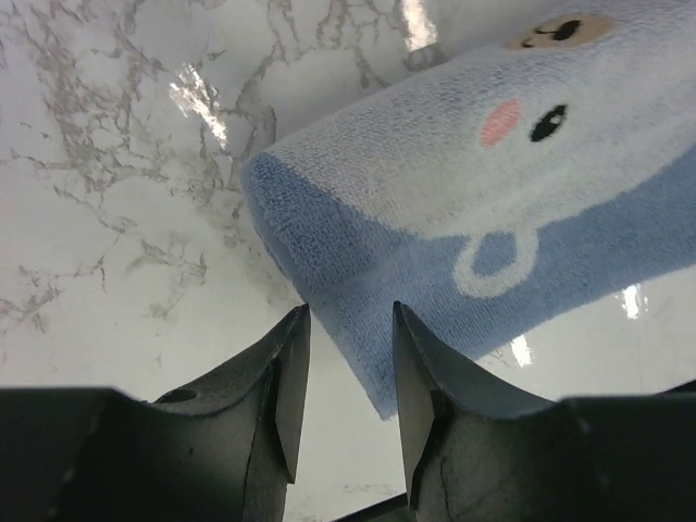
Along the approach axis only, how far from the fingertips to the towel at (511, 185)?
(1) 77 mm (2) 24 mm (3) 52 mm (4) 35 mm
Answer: (4) 35 mm
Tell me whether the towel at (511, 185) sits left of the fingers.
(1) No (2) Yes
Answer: (1) No
